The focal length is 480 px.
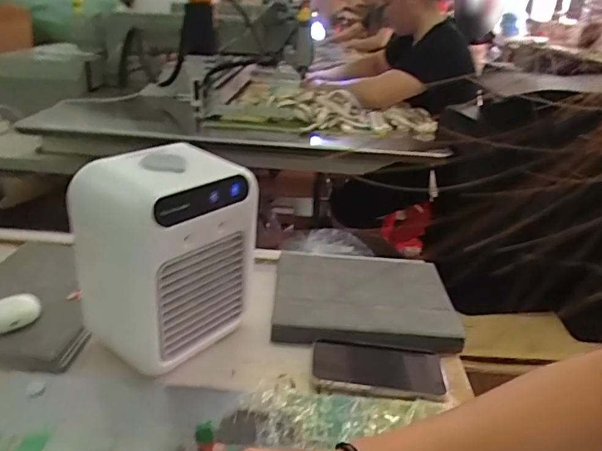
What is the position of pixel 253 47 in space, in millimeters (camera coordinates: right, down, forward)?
(-148, -554, 1491)

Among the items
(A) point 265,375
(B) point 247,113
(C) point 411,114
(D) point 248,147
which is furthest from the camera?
(C) point 411,114

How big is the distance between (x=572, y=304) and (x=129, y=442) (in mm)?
1313

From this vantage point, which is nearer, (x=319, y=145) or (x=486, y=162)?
(x=319, y=145)

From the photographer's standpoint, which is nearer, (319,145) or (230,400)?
(230,400)

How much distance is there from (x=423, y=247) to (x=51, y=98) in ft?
4.231

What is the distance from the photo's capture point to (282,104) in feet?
4.631

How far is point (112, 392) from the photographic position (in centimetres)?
47.2

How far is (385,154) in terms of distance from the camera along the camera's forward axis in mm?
1289

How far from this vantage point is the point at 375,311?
597 millimetres

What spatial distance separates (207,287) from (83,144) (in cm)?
94.8

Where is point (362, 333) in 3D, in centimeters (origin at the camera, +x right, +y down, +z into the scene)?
(7.3, 12.8, 56.5)

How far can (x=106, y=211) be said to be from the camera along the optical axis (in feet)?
1.495

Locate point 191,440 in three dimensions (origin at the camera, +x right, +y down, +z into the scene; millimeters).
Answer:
(-98, 192, 426)

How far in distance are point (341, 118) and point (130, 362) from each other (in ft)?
3.572

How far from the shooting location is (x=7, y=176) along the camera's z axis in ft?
4.580

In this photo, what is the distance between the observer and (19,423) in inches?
16.62

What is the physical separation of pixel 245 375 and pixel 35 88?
140.4 cm

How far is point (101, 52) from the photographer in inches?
62.26

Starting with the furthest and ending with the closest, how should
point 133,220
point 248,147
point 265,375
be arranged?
point 248,147 > point 265,375 > point 133,220

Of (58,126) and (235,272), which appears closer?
(235,272)

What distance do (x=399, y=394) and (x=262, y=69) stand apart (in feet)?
5.224

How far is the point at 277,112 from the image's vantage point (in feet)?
4.509
